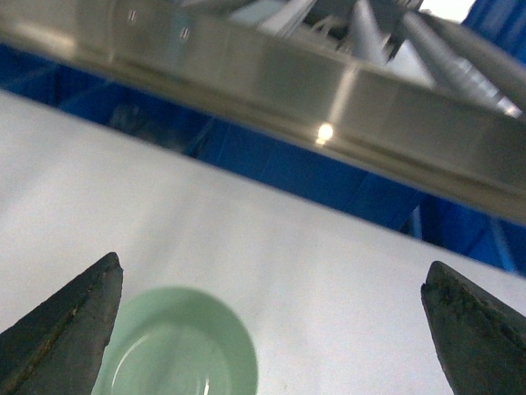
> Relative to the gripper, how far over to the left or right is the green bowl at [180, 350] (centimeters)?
Left by 6.0 cm
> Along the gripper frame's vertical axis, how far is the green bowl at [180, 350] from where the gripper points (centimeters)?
Down by 19.1 cm
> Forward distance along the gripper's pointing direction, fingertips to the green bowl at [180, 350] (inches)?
4.2 in
